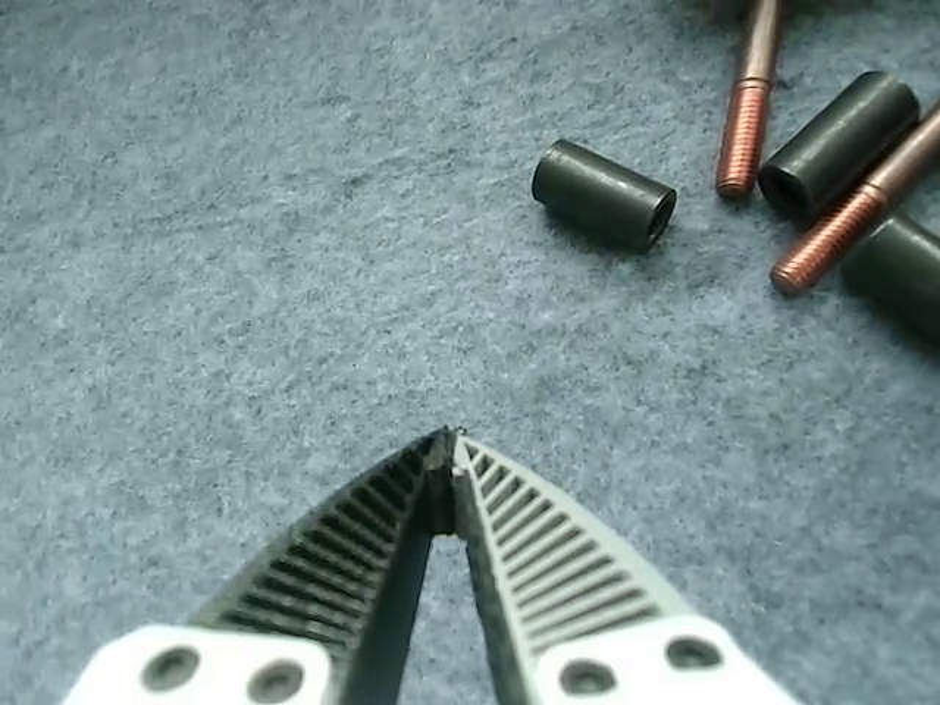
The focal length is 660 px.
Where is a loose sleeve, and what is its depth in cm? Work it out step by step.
Position in the image: (602, 194)
Edges: (535, 169), (664, 229)
Apparent span = √((664 − 535)² + (229 − 169)²) = 142 px
Real span ≈ 3.8 cm
Depth = focal length × real span ÷ apparent span = 660 × 3.8 ÷ 142 = 17.7 cm
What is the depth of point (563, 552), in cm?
9.5
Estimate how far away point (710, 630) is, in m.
0.077
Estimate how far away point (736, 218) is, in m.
0.175
